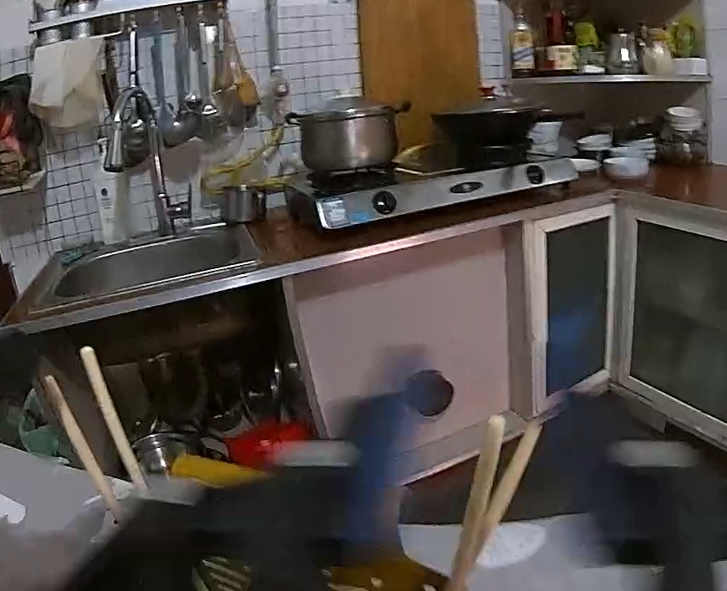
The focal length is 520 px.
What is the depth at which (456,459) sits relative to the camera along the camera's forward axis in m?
1.36

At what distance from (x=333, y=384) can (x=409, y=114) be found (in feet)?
2.94

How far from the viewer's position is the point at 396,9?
1.45 meters

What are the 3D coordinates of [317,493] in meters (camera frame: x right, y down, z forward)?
(-0.008, 0.031, 0.077)

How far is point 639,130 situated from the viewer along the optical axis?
1.62m

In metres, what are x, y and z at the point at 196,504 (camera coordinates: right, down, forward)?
(-0.028, 0.033, 0.075)

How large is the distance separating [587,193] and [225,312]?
0.96 metres

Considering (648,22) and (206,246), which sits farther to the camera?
(648,22)

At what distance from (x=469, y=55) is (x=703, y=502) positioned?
1.75 m

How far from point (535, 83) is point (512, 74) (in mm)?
112

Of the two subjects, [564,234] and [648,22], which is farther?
[648,22]

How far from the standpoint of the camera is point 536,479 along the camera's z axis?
4.351 feet

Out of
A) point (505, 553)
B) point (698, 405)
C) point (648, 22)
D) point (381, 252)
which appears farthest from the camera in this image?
point (648, 22)

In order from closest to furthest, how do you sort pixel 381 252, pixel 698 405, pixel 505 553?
pixel 505 553 → pixel 381 252 → pixel 698 405

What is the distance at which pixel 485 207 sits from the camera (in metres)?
1.19

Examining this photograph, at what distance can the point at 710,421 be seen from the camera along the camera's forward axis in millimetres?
1144

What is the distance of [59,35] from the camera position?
1.09 meters

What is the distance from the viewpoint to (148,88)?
126.1cm

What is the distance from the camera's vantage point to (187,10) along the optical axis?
4.006ft

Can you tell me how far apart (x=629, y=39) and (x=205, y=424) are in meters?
1.78

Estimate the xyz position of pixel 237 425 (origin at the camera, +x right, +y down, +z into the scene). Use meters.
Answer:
(-0.384, 0.389, 1.478)

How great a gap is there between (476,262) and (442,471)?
612mm

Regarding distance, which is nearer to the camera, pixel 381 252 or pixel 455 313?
pixel 381 252
